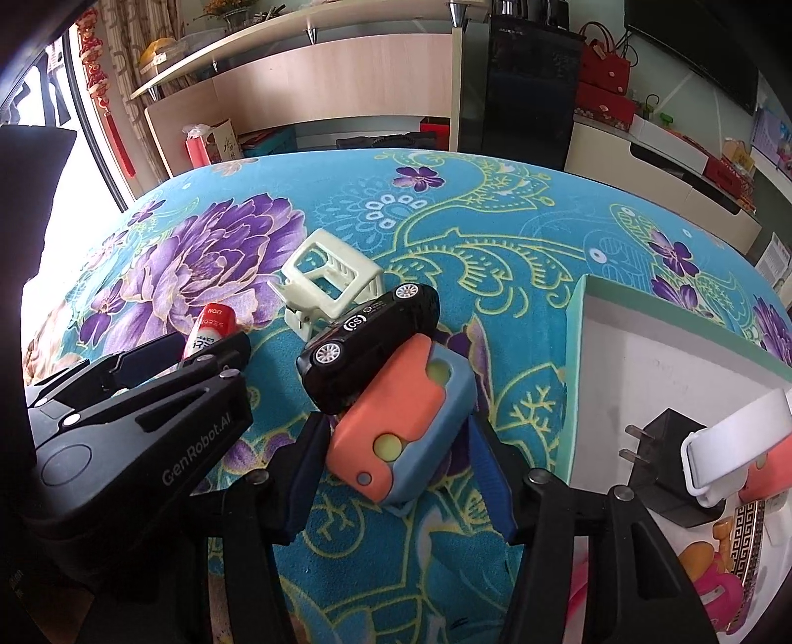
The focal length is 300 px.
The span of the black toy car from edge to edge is 2.6 cm.
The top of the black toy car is 2.9 cm above the table.
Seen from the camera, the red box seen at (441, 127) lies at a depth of 105.1 cm.
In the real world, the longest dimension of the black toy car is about 6.9 cm.
